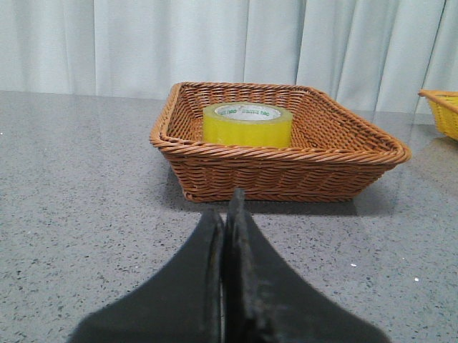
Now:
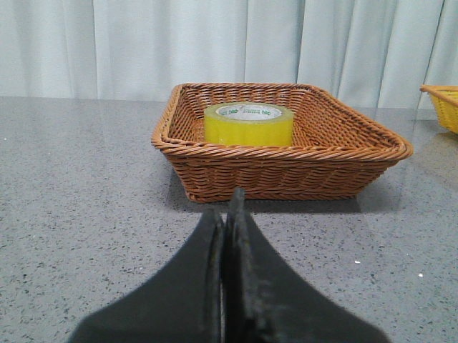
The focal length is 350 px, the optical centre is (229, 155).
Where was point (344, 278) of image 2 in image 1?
[340, 281]
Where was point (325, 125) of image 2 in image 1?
[323, 127]
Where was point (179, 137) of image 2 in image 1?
[178, 136]
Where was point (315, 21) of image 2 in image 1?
[316, 22]
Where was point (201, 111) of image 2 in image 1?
[200, 110]
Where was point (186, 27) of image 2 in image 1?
[186, 25]
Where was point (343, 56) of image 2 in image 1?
[342, 58]
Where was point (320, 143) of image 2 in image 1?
[318, 145]
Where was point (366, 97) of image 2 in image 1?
[364, 100]
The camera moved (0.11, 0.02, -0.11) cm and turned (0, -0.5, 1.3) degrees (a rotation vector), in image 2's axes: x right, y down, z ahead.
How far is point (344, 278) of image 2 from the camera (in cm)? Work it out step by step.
Same point in image 1: (340, 281)
Lens distortion: small
Corrected for the turn = (340, 281) rotated by (0, 0.5, -1.3) degrees = (346, 279)
Disparity in x = 346 - 344 = 2 px, too small to triangulate
Estimated depth: about 25.0 cm
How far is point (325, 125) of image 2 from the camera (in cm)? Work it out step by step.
Same point in image 1: (323, 127)
Lens distortion: small
Corrected for the turn = (323, 127) rotated by (0, 0.5, -1.3) degrees = (326, 125)
Disparity in x = 326 - 325 = 1 px, too small to triangulate
Estimated depth: about 49.3 cm
